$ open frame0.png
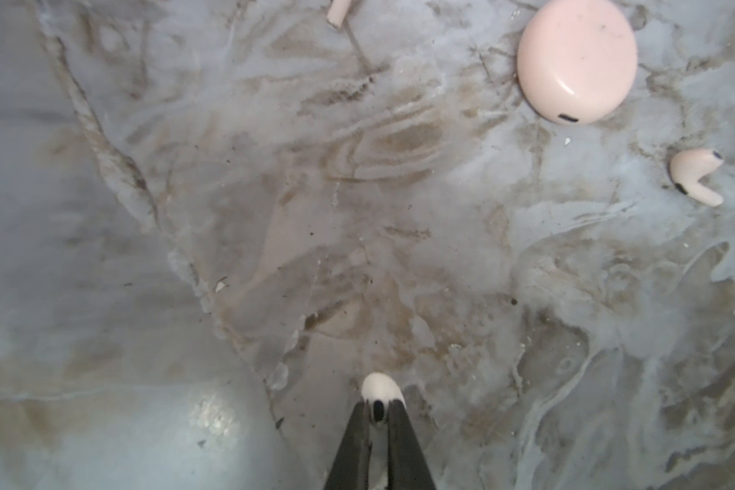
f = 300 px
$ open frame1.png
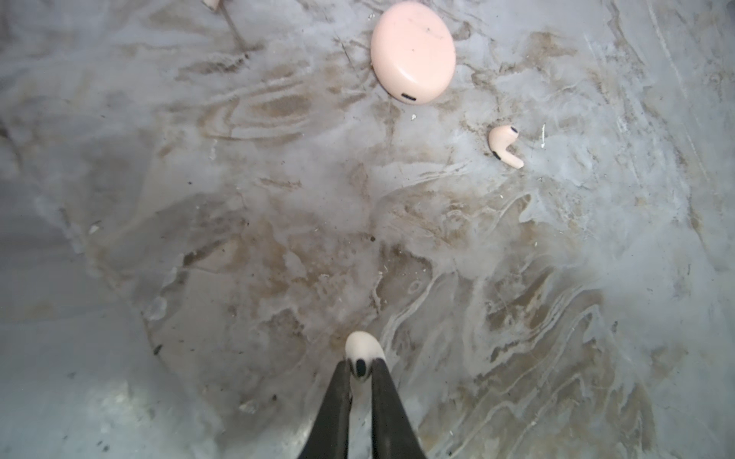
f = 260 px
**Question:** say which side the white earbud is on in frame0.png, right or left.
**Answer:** Right

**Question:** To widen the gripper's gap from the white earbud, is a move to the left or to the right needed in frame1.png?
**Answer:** Left

